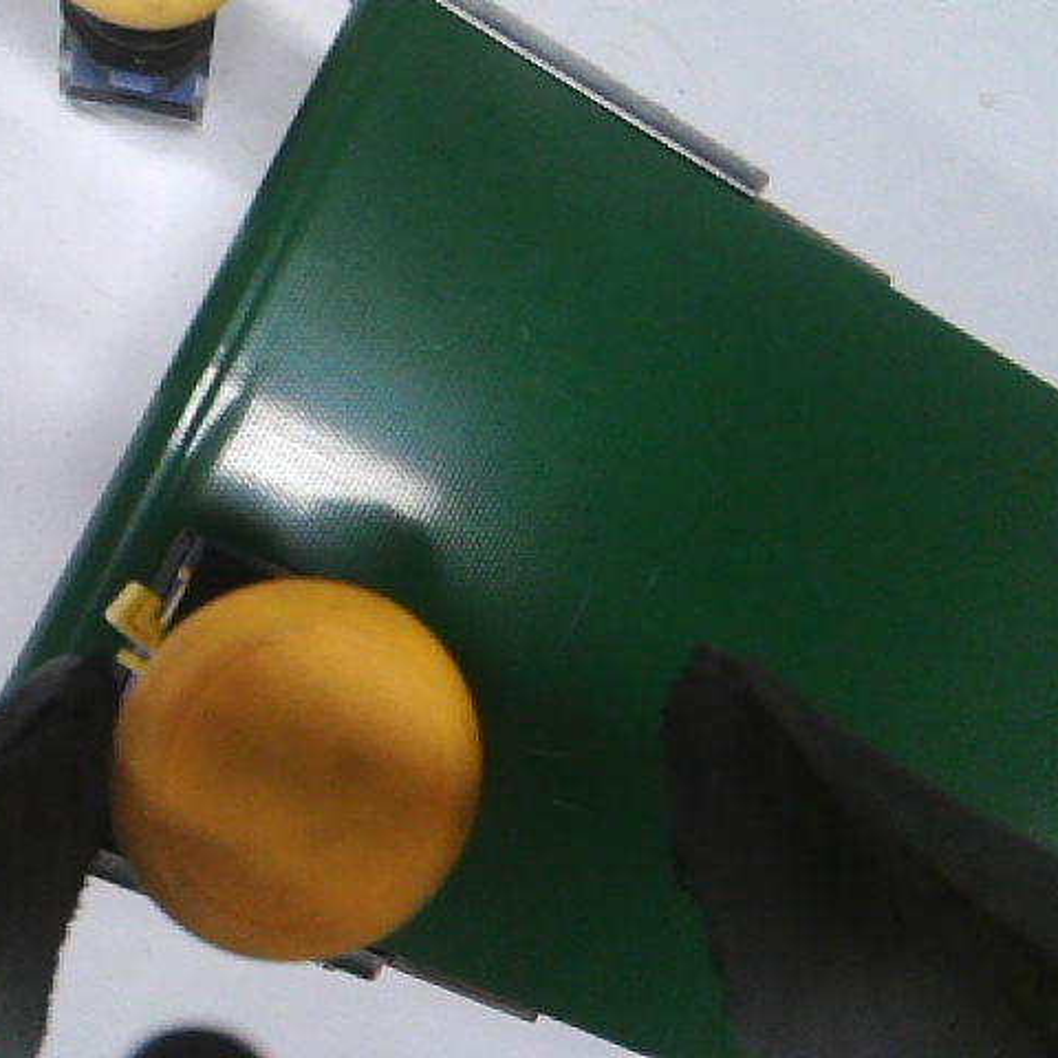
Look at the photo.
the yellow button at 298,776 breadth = 4.0 cm
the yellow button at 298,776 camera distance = 11.4 cm
